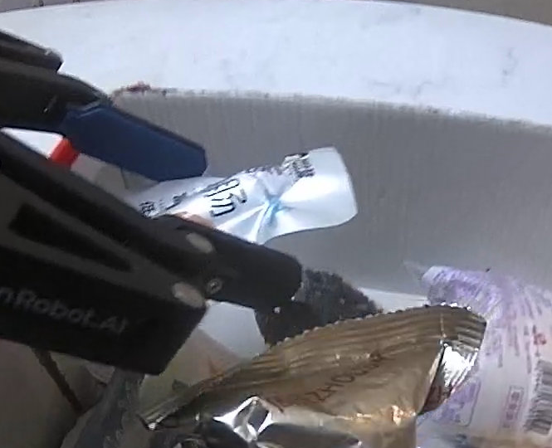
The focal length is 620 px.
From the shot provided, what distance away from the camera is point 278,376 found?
0.13 m

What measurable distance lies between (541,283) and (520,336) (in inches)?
2.96

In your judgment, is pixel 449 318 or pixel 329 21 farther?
pixel 329 21

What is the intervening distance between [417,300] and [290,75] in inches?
9.34

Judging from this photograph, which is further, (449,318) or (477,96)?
(477,96)

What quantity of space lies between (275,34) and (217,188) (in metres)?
0.36

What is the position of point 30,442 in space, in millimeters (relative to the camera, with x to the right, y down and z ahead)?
(-106, 88, 234)

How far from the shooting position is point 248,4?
22.80 inches

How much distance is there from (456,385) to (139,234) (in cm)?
8.5

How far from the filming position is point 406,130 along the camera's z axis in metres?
0.24

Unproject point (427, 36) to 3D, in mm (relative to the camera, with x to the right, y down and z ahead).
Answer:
(126, -163, 502)

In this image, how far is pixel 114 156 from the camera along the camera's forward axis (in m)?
0.21

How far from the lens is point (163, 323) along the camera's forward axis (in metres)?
0.11

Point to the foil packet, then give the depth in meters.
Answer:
(331, 411), 0.124 meters

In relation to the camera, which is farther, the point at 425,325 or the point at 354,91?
the point at 354,91

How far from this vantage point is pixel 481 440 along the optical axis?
0.654ft

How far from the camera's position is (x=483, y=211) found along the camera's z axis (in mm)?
257

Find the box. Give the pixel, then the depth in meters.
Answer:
(414, 219), 0.272 meters

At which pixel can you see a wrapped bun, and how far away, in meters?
[523, 367], 0.201 meters

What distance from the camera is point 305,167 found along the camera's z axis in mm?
205
